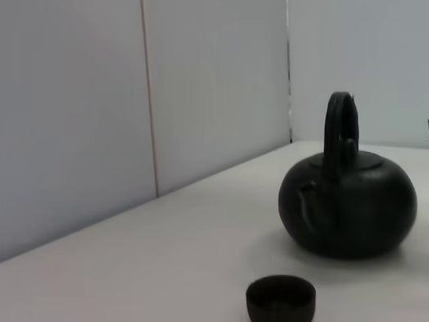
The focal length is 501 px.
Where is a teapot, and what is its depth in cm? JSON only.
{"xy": [349, 202], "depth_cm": 44.8}
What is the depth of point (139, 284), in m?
0.455
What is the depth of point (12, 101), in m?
0.521
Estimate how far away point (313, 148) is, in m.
0.949
